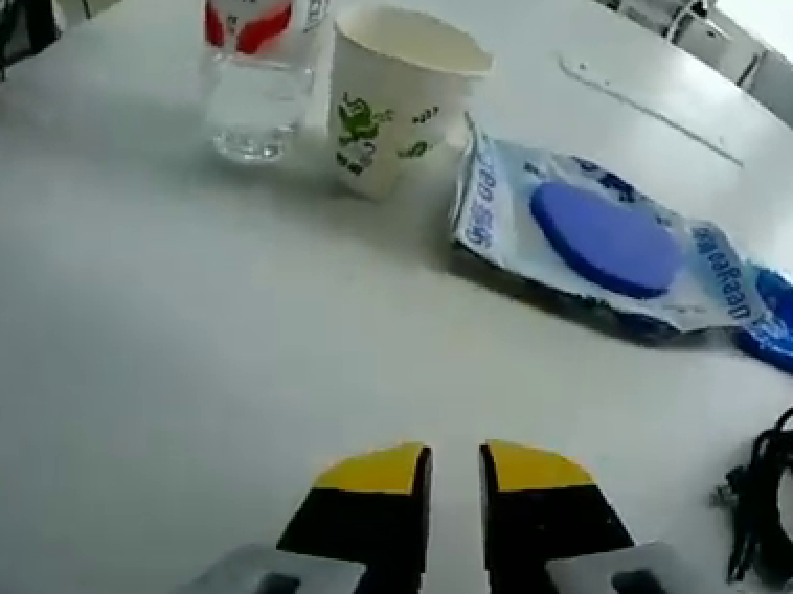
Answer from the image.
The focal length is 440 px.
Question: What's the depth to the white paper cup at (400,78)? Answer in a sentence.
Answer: As far as I can tell, the white paper cup at (400,78) is 16.4 cm from the camera.

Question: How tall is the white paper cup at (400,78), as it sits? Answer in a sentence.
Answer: In this pose, the height of the white paper cup at (400,78) is 8.1 cm.

